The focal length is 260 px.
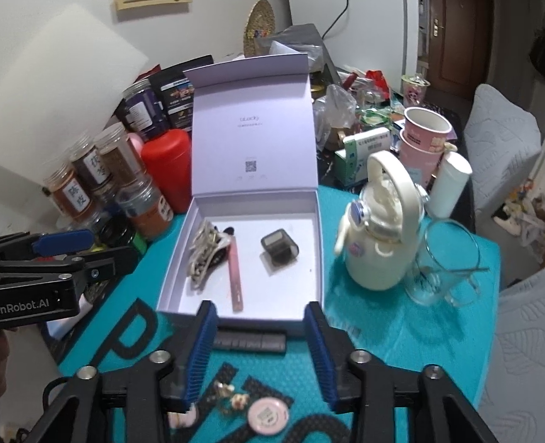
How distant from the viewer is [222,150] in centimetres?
43.5

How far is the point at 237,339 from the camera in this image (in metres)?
0.306

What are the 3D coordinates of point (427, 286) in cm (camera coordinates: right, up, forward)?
(20.3, -8.0, 27.9)

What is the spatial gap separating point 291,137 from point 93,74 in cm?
40.6

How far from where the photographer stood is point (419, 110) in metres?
0.371

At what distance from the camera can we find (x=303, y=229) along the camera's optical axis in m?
0.435

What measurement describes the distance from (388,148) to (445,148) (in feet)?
0.420

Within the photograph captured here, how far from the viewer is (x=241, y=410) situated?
10.11 inches

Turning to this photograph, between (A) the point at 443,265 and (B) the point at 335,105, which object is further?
(B) the point at 335,105

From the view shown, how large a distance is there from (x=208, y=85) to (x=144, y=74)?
0.639 feet

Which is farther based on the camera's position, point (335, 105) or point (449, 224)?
point (335, 105)

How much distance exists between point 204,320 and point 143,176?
386 millimetres

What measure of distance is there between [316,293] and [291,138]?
0.254 metres

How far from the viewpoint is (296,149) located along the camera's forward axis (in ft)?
1.369

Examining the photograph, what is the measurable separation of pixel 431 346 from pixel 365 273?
151 millimetres

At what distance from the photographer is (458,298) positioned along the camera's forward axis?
1.012ft

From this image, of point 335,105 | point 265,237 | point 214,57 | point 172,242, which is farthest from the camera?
point 214,57

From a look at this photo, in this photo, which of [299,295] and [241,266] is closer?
[299,295]

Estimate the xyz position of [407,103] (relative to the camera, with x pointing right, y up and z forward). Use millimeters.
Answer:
(424, 376, 663)

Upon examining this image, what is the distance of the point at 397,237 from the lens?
25.3cm

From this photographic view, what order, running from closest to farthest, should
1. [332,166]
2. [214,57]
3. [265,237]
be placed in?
[265,237] < [332,166] < [214,57]

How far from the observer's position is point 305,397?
0.260m

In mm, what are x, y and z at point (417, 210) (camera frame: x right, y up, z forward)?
(139, 12, 218)
